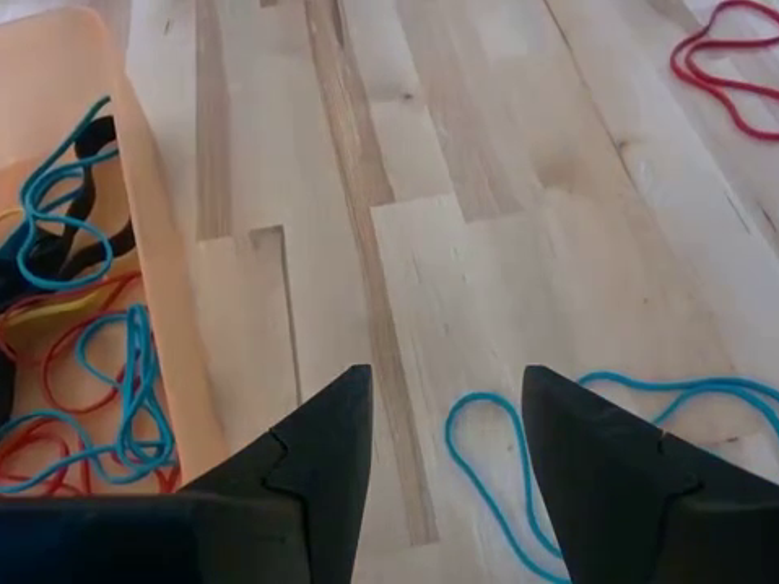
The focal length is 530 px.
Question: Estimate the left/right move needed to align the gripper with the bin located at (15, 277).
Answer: 17.8 cm to the left.

